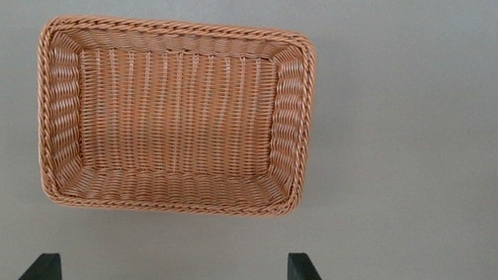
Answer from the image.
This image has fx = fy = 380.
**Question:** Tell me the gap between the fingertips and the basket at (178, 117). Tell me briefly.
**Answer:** Measured from the fingertips, the basket is 383 millimeters away.

